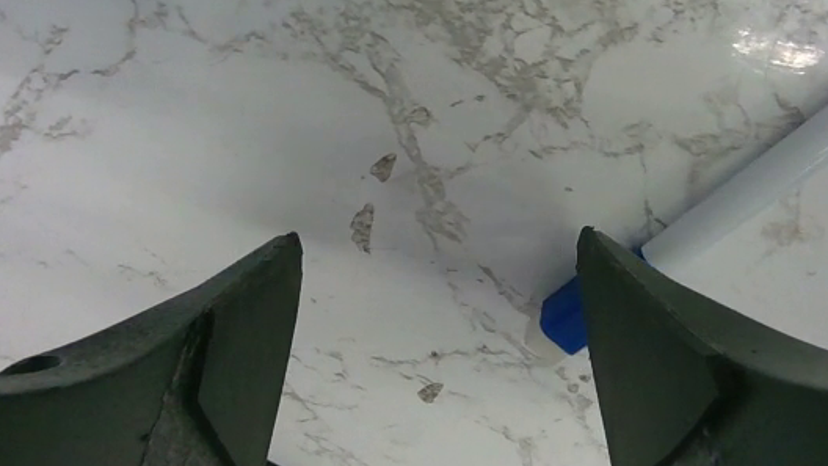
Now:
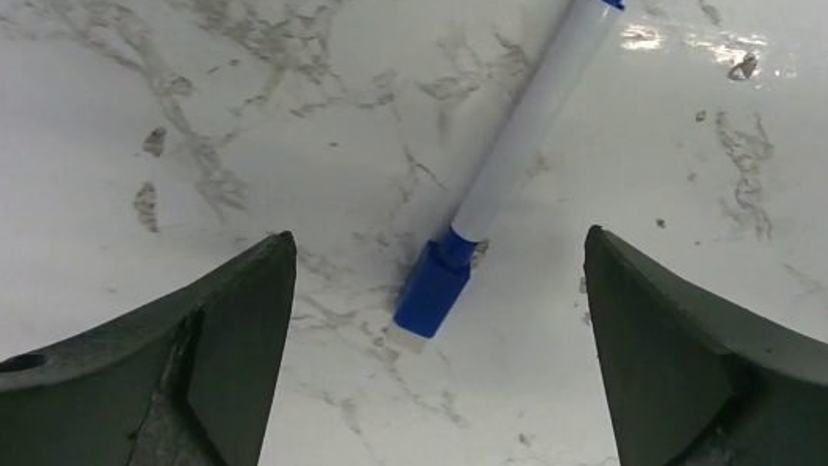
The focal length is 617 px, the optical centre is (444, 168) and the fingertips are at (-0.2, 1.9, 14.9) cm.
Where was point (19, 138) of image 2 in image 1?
[253, 150]
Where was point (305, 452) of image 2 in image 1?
out of view
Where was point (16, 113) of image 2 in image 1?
[255, 127]
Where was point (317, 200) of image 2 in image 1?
[538, 242]
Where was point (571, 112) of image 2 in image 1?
out of view
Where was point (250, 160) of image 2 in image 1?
[476, 195]
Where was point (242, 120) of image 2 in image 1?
[476, 154]
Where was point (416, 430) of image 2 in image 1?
out of view
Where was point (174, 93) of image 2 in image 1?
[412, 122]
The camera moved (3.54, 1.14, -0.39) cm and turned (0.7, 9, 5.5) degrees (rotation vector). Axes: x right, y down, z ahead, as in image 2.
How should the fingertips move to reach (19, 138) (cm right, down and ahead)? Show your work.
In image 1: (253, 150)
Lens distortion: small
Corrected for the turn = (253, 150) rotated by (-0.7, -9, -5.5) degrees = (140, 181)
Shift in x = 140 - 19 = 121 px
Pixels from centre = 140 - 444 = -304 px
Depth = (focal length × move right - pixels from centre × move ahead) / shift = (617 × 3.54 - (-304) × (-0.39)) / 121 = (2184.18 - 118.56) / 121 = 2065.62 / 121 = 17.1 cm
Right of the camera ≈ -12.0 cm
Down from the camera ≈ -0.8 cm
From the fingertips = (right, down, depth) - fingertips = (-12.0, -0.8, 17.1) - (-0.2, 1.9, 14.9) = (-11.8, -2.7, 2.2) cm
Between the fingers? no
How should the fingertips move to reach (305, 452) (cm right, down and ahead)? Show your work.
In image 1: out of view, so can't triangulate
Depth ≈ 21.2 cm
Right of the camera = (x - centre x) × depth / focal length = (305 - 444) × 21.2 / 617 = -4.8 cm
Down from the camera = (y - centre y) × depth / focal length = (452 - 168) × 21.2 / 617 = 9.8 cm
From the fingertips = (right, down, depth) - fingertips = (-4.8, 9.8, 21.2) - (-0.2, 1.9, 14.9) = (-4.6, 7.9, 6.3) cm
Between the fingers? no
